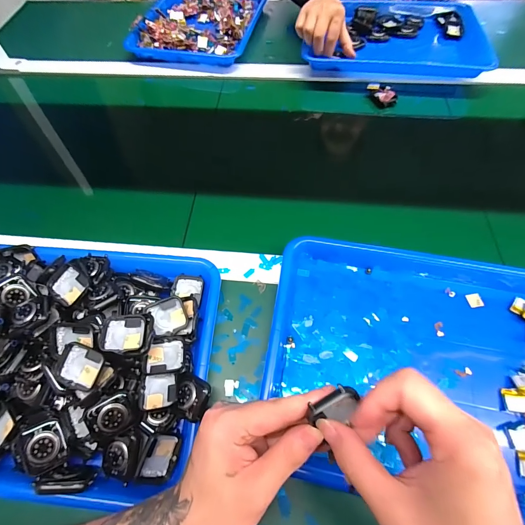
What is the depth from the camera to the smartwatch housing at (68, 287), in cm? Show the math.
Edges: (55, 299), (84, 270)
Actual size across the line of sight ~ 4.4 cm
Apparent size = sqrt((84 - 55)**2 + (299 - 270)**2) = 41 px
Focal length ~ 300 px
Distance from the camera = focal length * actual size / apparent size = 300 * 4.4 / 41 = 32.2 cm
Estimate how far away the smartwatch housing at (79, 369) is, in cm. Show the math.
Edges: (87, 347), (70, 389)
Actual size across the line of sight ~ 4.3 cm
Apparent size = sqrt((87 - 70)**2 + (389 - 347)**2) = 45 px
Distance from the camera = focal length * actual size / apparent size = 300 * 4.3 / 45 = 28.7 cm
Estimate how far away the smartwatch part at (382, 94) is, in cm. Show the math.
Edges: (368, 96), (397, 96)
Actual size across the line of sight ~ 5.3 cm
Apparent size = 397 - 368 = 29 px
Distance from the camera = focal length * actual size / apparent size = 300 * 5.3 / 29 = 54.8 cm
